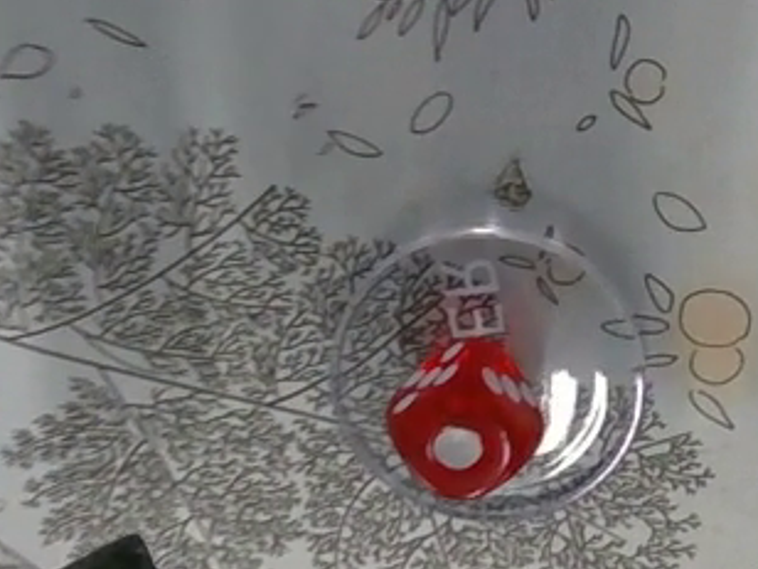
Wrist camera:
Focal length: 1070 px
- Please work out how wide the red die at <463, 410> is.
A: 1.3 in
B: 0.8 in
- B
